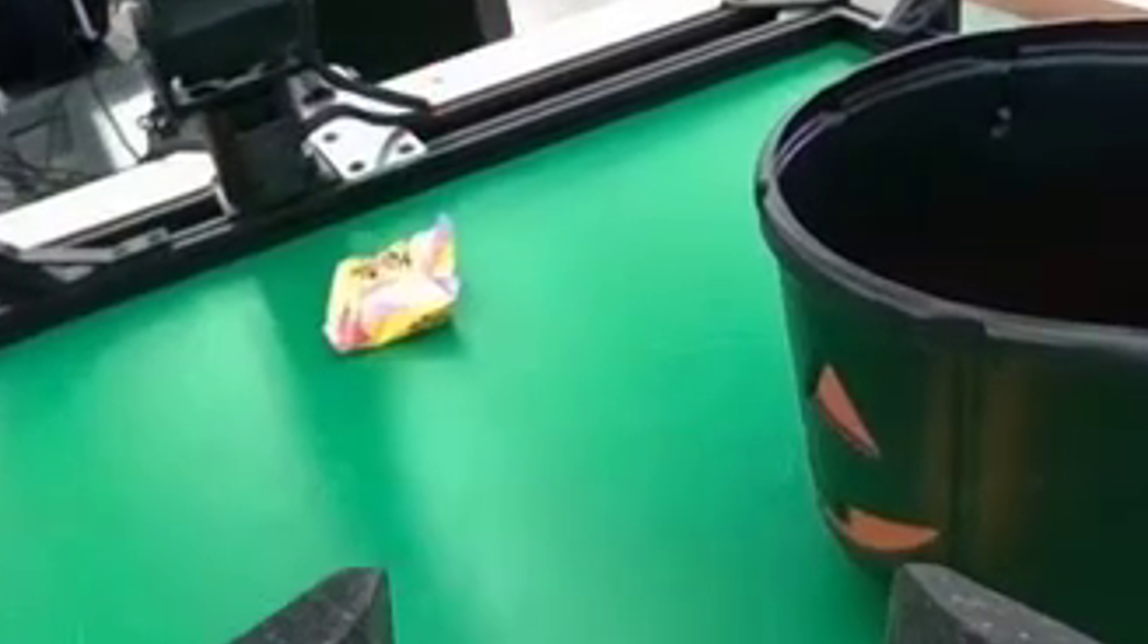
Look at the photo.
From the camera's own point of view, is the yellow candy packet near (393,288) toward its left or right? left
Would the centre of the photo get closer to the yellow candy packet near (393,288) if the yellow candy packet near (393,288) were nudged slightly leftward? no
